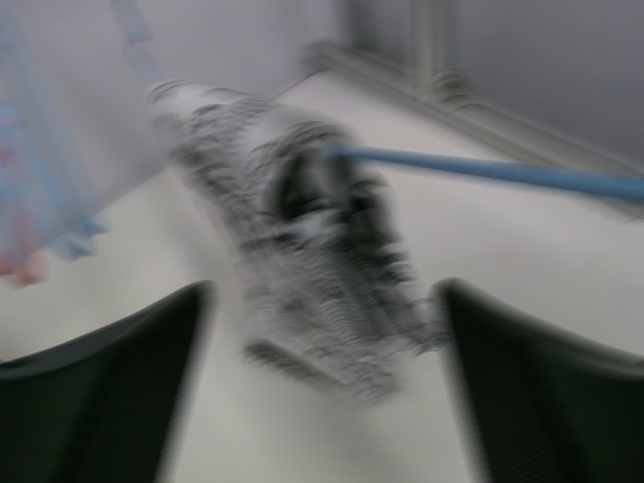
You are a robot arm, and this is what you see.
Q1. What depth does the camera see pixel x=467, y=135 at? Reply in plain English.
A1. Close to 547 mm.

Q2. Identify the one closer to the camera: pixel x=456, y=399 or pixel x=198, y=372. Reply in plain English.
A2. I'd say pixel x=456, y=399.

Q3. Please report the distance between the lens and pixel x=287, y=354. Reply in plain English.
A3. Looks like 377 mm.

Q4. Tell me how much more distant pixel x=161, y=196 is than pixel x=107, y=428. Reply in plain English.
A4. Pixel x=161, y=196 sits 562 mm further back.

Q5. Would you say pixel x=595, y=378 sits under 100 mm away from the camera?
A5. Yes

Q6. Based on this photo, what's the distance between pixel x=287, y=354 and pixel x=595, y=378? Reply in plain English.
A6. It's about 334 mm.

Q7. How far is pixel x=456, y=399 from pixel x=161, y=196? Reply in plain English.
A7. They're about 533 mm apart.

